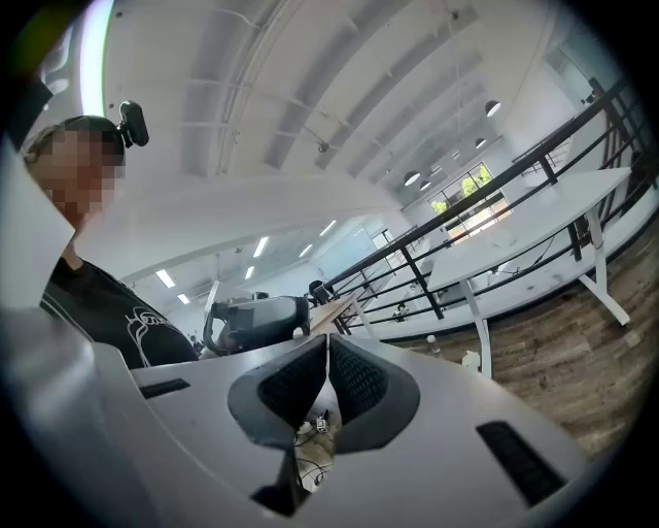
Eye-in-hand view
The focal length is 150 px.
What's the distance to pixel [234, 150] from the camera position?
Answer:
194.0 centimetres
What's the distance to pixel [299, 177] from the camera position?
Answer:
352.3 centimetres
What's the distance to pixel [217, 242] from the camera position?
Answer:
196.2 centimetres
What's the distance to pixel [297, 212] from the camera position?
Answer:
316.5 centimetres
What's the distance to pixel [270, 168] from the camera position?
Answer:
302.5 centimetres
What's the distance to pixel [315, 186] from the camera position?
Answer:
380.4 centimetres
